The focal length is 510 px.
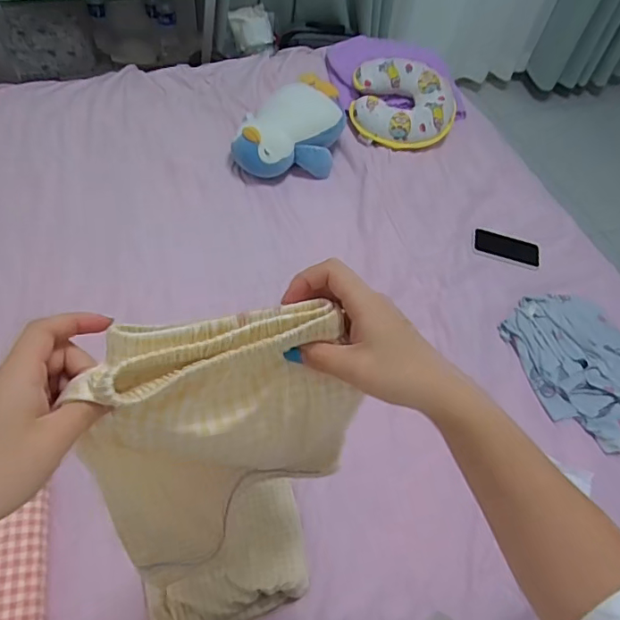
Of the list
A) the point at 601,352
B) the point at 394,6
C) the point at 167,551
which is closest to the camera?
the point at 167,551

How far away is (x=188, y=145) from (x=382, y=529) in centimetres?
97.1

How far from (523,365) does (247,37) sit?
1.622 metres

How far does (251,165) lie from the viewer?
1178 mm

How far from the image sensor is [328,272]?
1.095ft

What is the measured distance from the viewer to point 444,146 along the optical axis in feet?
4.343

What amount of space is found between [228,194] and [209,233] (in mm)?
122

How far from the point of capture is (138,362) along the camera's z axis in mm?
287

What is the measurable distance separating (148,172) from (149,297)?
0.356m

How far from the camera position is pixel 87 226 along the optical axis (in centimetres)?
109.9

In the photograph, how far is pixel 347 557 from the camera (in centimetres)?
76.6

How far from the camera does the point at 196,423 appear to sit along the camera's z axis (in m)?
0.334

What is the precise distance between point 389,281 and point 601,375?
1.426 feet

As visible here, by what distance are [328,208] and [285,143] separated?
0.570 ft

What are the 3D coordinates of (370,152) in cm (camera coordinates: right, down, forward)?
(15.2, -39.8, 128.3)

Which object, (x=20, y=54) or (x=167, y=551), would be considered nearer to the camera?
(x=167, y=551)

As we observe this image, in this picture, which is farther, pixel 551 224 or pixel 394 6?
pixel 394 6

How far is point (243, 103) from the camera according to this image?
1354mm

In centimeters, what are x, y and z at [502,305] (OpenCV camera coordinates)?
(40.1, -1.0, 105.8)

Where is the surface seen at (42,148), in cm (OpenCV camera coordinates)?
(-64.4, -38.8, 122.4)

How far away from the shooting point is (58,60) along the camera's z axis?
1.661m

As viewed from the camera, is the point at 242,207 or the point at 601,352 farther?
the point at 242,207

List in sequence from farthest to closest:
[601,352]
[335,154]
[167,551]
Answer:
[335,154], [601,352], [167,551]
